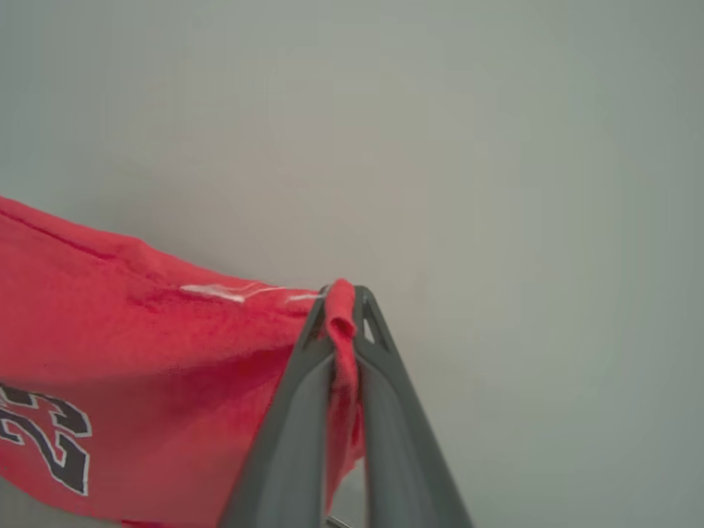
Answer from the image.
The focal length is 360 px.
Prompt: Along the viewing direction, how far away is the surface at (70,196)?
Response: ~39.4 centimetres

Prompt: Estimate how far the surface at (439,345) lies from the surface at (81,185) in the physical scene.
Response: ~41.1 centimetres

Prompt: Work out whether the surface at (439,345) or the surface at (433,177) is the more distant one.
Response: the surface at (439,345)

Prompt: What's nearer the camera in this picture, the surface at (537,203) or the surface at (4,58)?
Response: the surface at (537,203)

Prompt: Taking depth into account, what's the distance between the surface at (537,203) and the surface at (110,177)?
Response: ~39.5 centimetres

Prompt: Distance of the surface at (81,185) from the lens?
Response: ~37.7 centimetres

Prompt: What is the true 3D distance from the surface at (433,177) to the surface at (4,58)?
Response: ~44.0 centimetres

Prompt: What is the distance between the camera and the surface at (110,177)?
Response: ~35.5 centimetres

